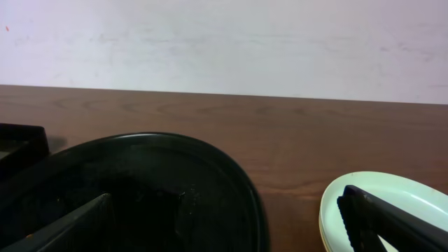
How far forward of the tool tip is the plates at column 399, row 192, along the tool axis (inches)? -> 6.2
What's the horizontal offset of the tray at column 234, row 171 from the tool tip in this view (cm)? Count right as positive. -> 1.8
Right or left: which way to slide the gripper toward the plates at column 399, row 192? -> right
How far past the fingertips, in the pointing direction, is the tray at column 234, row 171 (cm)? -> 21.4
